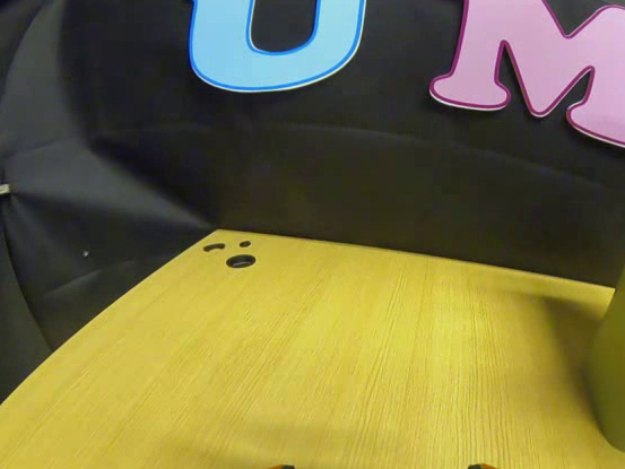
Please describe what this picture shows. The picture shows a yellowish wood-grain surface in front of a black backdrop decorated with large blue and pink letters, with part of a greenish-yellow object at the right edge.
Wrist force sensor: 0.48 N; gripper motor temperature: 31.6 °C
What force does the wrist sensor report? The wrist sensor reports a force of 0.48 N.
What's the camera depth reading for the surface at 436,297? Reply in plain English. The depth is 523 millimetres.
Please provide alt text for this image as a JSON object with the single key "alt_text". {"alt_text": "A mostly bare wood-grain tabletop against a black backdrop with large pastel letters"}
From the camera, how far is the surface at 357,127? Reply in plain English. Somewhere near 546 millimetres.
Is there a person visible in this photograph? No, there is not.
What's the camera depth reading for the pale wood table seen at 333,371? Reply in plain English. Somewhere near 370 millimetres.
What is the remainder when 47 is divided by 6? The remainder is 5.
